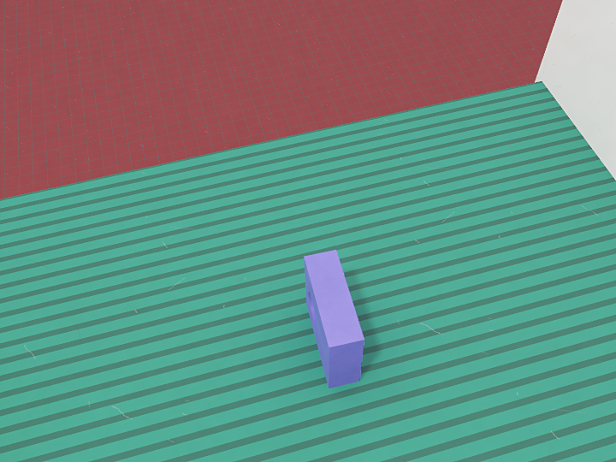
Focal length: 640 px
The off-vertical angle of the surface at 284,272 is 90°.
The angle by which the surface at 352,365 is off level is 90°.
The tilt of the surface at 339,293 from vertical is 90°.
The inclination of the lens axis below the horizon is 54°.
